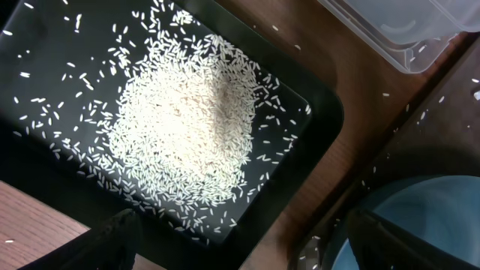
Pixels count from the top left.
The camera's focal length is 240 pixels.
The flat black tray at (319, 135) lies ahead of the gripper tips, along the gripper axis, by 12.0 cm.
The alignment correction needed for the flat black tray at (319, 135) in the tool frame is 6.7 cm right and 2.1 cm down.
